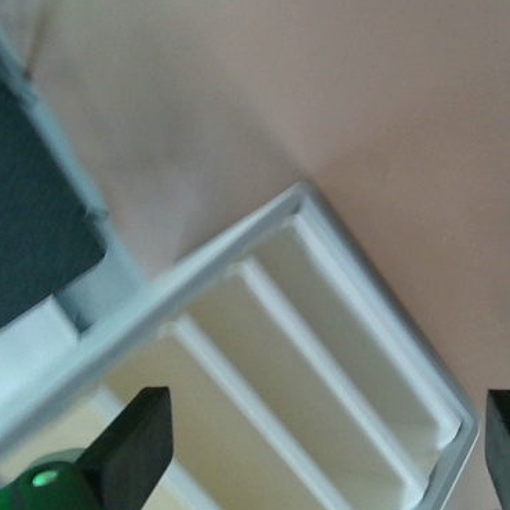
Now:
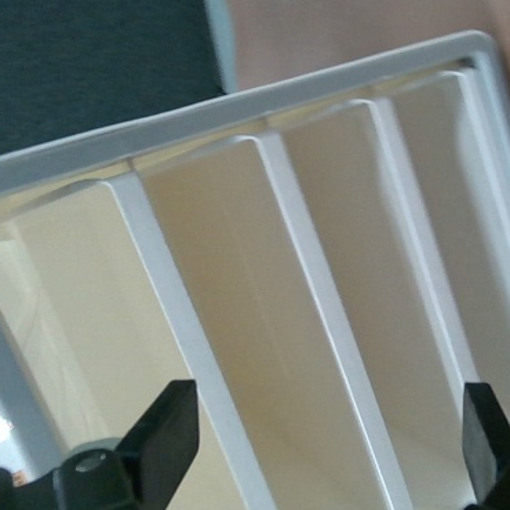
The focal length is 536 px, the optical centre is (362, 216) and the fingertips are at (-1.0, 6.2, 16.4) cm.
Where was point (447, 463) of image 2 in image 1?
[382, 483]
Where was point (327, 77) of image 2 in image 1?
[210, 265]
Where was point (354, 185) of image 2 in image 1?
[250, 321]
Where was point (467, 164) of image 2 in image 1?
[321, 272]
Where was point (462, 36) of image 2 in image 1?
[289, 192]
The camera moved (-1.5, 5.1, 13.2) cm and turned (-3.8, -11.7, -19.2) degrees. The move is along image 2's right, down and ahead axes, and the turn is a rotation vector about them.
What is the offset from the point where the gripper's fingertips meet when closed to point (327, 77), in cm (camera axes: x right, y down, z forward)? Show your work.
In image 1: (210, 265)
Lens distortion: small
With the camera's turn undone = (210, 265) rotated by (3.8, 11.7, 19.2) degrees = (320, 196)
Disparity in y = 196 − 77 = 119 px
Pixels from centre = 196 − 216 = -20 px
Depth = (focal length × move down − pixels from centre × move ahead) ÷ disparity = (536 × 5.1 − (-20) × 13.2) ÷ 119 = (2733.6 − (-264)) ÷ 119 = 2997.6 ÷ 119 = 25.2 cm
Right of the camera = (x − centre x) × depth ÷ focal length = (327 − 362) × 25.2 ÷ 536 = -1.6 cm
Down from the camera = (y − centre y) × depth ÷ focal length = (77 − 216) × 25.2 ÷ 536 = -6.5 cm
From the fingertips = (right, down, depth) − fingertips = (-1.6, -6.5, 25.2) − (-1.0, 6.2, 16.4) = (-0.6, -12.7, 8.8) cm
Between the fingers? no
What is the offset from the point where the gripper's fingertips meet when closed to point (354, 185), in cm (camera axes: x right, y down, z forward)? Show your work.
In image 1: (250, 321)
Lens distortion: small
With the camera's turn undone = (250, 321) rotated by (3.8, 11.7, 19.2) degrees = (338, 260)
Disparity in y = 260 − 185 = 75 px
Pixels from centre = 260 − 216 = 44 px
Depth = (focal length × move down − pixels from centre × move ahead) ÷ disparity = (536 × 5.1 − 44 × 13.2) ÷ 75 = (2733.6 − 580.8) ÷ 75 = 2152.8 ÷ 75 = 28.7 cm
Right of the camera = (x − centre x) × depth ÷ focal length = (354 − 362) × 28.7 ÷ 536 = -0.4 cm
Down from the camera = (y − centre y) × depth ÷ focal length = (185 − 216) × 28.7 ÷ 536 = -1.7 cm
From the fingertips = (right, down, depth) − fingertips = (-0.4, -1.7, 28.7) − (-1.0, 6.2, 16.4) = (0.6, -7.9, 12.3) cm
Between the fingers? no
